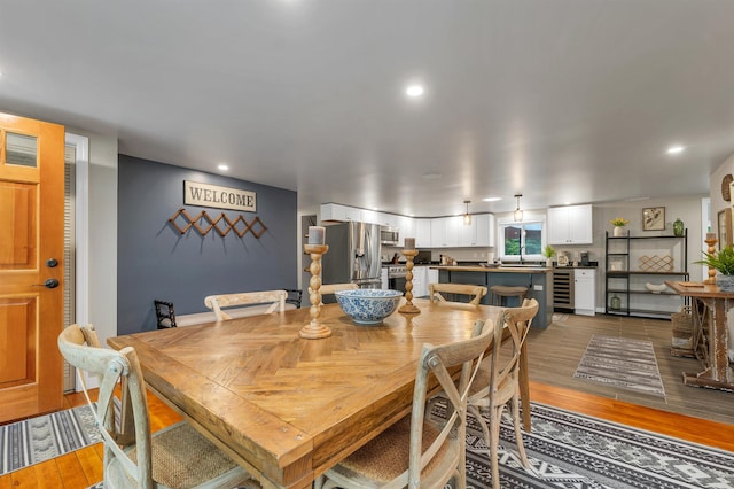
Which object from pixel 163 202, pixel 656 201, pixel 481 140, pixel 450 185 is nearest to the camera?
pixel 481 140

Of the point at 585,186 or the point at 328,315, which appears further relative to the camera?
the point at 585,186

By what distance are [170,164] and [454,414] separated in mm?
3906

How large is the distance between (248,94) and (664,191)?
627cm

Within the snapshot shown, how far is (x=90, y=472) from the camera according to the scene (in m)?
1.73

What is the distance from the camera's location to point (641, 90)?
2055 millimetres

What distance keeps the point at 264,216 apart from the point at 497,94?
137 inches

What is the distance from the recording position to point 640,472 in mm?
1692

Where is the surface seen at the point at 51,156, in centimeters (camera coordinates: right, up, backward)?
(-225, 62, -238)

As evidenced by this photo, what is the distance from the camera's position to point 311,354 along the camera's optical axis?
1183 millimetres

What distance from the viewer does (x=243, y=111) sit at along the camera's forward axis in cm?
240

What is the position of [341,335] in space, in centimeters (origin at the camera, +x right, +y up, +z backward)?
(-11, -39, -144)

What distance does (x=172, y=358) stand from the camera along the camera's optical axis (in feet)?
3.67

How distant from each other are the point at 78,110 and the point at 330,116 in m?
1.80

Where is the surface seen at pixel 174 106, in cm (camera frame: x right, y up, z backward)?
(-132, 95, -230)

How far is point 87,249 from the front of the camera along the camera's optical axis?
9.09ft

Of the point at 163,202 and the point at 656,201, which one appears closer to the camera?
the point at 163,202

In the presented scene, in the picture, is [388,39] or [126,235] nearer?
[388,39]

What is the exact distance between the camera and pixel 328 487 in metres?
1.00

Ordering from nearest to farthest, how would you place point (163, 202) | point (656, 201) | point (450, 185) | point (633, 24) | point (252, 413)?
point (252, 413), point (633, 24), point (163, 202), point (450, 185), point (656, 201)

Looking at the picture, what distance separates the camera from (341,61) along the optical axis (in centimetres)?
178

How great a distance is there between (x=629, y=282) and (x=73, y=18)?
792 cm

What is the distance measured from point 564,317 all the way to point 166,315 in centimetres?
621
